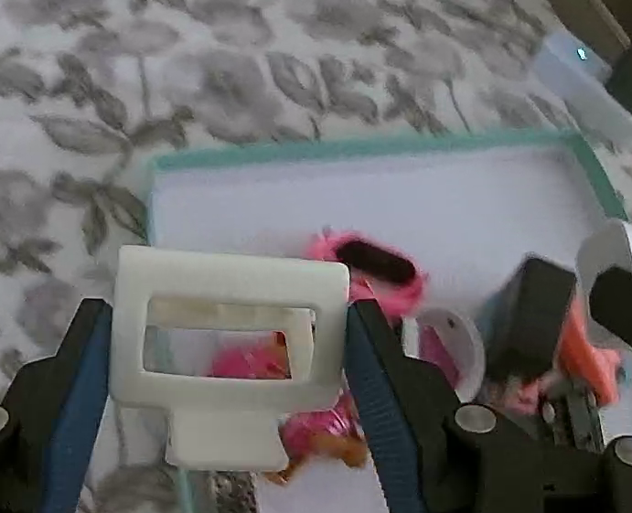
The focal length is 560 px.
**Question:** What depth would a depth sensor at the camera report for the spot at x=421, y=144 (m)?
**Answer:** 0.323

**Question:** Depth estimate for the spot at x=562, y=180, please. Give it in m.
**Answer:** 0.369

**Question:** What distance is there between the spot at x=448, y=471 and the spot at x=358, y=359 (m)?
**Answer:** 0.038

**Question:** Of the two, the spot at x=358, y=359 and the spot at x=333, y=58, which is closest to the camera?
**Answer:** spot at x=358, y=359

